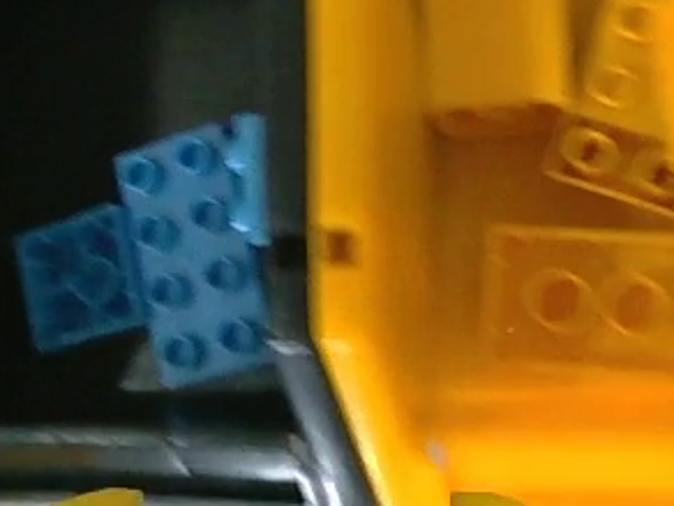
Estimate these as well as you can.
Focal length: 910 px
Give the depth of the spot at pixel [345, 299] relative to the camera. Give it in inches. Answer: 6.4 in
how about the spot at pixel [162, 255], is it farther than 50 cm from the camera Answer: no
